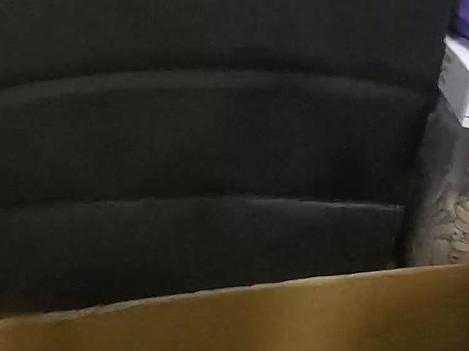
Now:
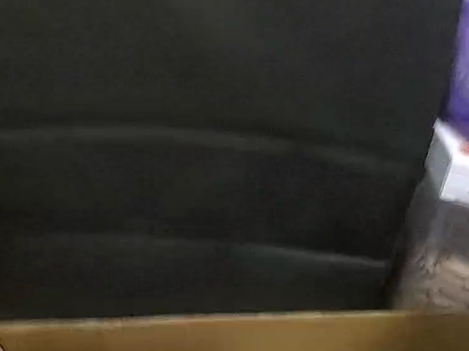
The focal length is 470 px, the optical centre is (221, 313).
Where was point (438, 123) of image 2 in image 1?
[450, 38]
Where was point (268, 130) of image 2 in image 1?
[245, 61]
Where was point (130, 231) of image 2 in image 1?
[99, 198]
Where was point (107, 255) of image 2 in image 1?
[78, 228]
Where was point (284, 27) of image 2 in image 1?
out of view
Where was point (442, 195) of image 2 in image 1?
[464, 122]
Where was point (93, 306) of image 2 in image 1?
[71, 286]
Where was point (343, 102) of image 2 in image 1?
[332, 20]
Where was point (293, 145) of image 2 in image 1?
[277, 76]
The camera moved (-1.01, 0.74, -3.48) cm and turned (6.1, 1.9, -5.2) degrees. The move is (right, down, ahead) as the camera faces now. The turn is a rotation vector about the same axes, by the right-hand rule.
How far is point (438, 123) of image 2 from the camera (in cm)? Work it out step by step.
Same point in image 1: (450, 38)
Lens distortion: too large to triangulate
Depth ~ 18.4 cm
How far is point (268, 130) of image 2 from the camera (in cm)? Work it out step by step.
Same point in image 1: (245, 61)
Lens distortion: too large to triangulate
Depth ~ 19.9 cm
